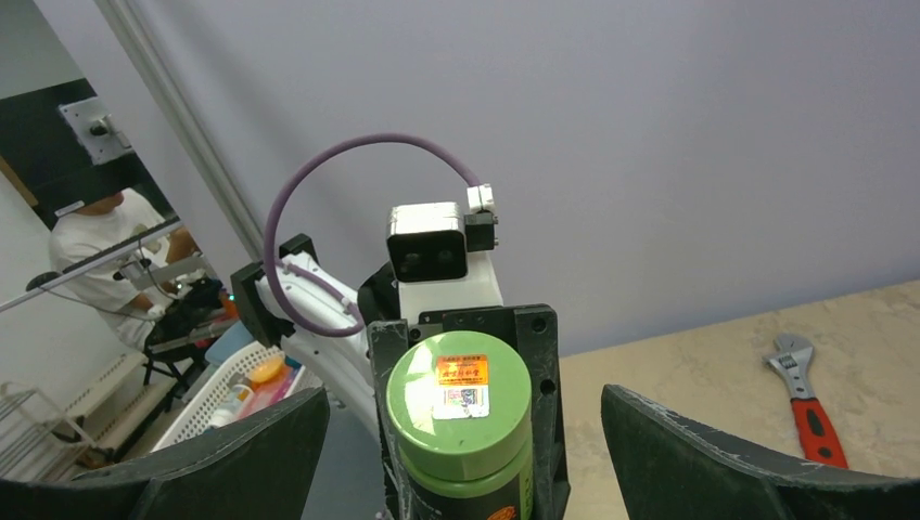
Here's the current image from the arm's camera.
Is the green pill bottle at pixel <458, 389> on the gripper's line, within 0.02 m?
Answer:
Yep
